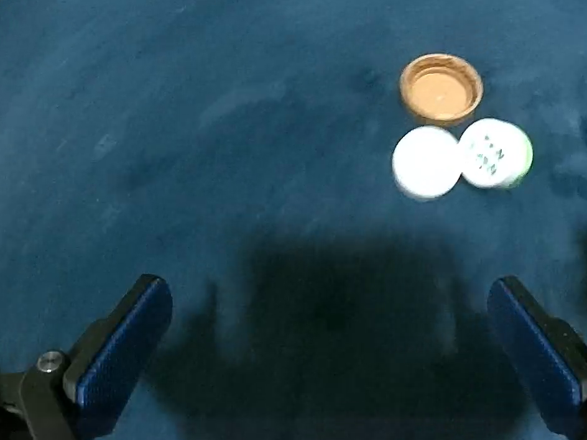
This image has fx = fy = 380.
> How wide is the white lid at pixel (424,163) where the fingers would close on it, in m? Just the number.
0.031
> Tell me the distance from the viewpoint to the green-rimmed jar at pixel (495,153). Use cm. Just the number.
15.5
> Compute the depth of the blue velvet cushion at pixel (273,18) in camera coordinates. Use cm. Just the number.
21.5
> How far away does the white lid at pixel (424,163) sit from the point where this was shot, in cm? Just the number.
16.3
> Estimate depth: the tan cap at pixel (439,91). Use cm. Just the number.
18.2
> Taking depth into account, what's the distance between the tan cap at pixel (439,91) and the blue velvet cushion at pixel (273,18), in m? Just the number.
0.108
